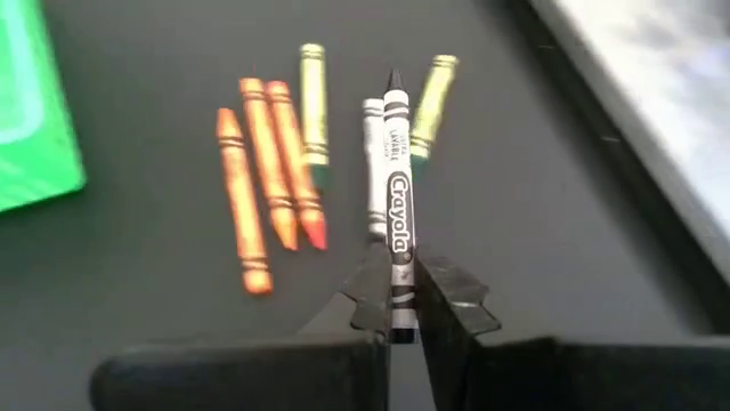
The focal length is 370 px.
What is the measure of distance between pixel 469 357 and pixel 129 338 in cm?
13.7

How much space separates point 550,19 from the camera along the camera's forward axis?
246 millimetres

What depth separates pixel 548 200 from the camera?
0.672ft

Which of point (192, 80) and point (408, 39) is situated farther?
point (408, 39)

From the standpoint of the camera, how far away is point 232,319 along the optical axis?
0.495ft

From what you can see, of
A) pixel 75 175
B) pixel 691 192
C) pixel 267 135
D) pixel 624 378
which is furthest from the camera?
pixel 691 192

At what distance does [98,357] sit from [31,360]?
2.2cm

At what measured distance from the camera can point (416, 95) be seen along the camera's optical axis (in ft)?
0.715

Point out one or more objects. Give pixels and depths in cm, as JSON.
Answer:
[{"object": "grey crayon", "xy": [398, 228], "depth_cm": 11.0}]

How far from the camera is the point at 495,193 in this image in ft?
0.656

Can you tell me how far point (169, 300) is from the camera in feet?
0.489

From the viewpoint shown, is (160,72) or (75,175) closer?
(75,175)

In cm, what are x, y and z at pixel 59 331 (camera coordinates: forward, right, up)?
(13.8, -11.4, -4.9)

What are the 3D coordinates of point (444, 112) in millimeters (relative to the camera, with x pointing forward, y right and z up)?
(217, 47, 52)

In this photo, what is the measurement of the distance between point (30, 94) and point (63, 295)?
77mm

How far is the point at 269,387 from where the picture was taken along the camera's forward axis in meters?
0.035

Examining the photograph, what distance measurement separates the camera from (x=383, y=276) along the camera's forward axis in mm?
84

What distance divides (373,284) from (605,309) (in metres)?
0.161
